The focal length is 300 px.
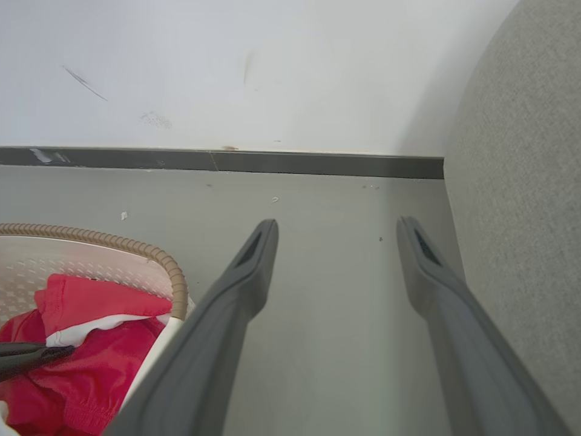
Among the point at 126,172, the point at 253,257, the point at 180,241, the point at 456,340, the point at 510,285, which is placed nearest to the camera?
the point at 456,340

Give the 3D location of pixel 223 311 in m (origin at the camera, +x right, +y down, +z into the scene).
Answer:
(-0.016, 0.022, 0.074)

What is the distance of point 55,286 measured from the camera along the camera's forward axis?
336 mm

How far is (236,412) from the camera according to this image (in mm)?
328

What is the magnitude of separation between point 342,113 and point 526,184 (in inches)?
11.31

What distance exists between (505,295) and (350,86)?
301 mm

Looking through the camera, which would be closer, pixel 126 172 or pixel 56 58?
pixel 56 58

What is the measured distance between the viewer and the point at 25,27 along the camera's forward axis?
400mm

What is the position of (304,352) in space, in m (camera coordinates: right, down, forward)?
(0.017, 0.158, 0.355)

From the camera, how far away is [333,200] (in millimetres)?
483

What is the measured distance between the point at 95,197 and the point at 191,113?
0.799 feet

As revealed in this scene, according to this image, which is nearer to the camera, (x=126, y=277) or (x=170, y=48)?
(x=126, y=277)

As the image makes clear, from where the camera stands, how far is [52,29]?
1.296 ft

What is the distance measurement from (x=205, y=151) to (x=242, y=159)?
64 mm

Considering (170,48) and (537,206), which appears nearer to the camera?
(537,206)

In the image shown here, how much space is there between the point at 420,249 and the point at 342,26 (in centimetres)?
32.5

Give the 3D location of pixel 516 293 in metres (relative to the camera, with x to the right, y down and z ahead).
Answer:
(0.137, 0.046, 0.168)

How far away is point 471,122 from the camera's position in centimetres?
24.9

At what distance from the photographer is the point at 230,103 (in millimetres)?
437

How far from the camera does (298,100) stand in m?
0.41

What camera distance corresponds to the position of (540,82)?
0.527 feet

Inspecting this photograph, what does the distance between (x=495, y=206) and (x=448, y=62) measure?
219mm

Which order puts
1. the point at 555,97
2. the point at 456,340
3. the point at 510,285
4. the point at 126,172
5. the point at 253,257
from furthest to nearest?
the point at 126,172 → the point at 510,285 → the point at 555,97 → the point at 253,257 → the point at 456,340
